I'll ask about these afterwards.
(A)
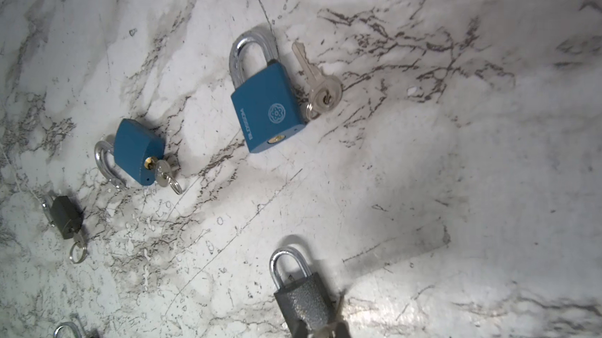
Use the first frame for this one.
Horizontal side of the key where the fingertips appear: right
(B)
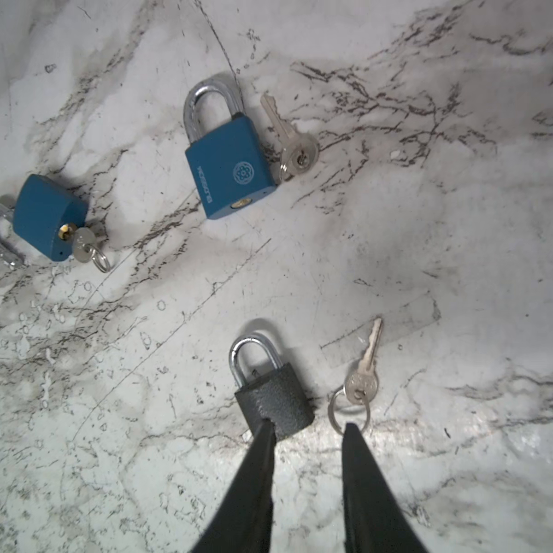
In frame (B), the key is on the right.
